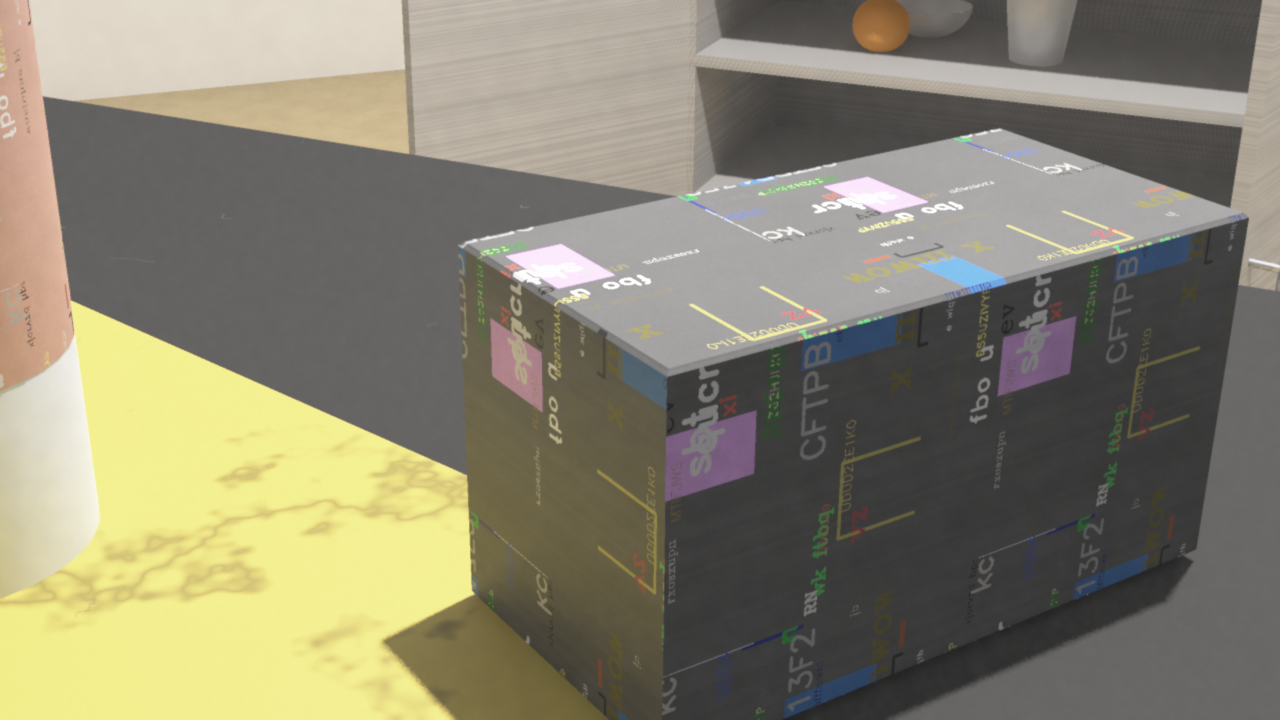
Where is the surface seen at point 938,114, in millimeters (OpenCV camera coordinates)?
(370, -304, 2155)

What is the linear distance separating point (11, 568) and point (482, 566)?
0.284ft

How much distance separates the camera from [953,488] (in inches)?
11.36

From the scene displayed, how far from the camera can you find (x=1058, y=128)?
2.104 meters

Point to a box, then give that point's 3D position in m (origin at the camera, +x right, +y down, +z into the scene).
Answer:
[837, 417], at (0.030, 0.009, 0.267)

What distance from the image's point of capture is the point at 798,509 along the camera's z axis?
0.269 m

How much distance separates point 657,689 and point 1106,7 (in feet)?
6.229

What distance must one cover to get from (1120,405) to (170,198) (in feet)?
1.055

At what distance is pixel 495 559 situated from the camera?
0.308 metres

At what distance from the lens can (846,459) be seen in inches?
10.69

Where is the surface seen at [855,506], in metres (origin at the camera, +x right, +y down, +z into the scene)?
(0.034, 0.023, 0.276)

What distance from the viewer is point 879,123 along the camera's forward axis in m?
2.189

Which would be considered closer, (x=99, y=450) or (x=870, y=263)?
(x=870, y=263)

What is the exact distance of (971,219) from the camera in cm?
30.3

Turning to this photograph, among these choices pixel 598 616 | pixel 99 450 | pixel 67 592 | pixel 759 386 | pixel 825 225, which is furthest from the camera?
pixel 99 450

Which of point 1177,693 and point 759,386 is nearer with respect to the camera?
point 759,386

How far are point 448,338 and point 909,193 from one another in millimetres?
153

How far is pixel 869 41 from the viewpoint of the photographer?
1.921 m
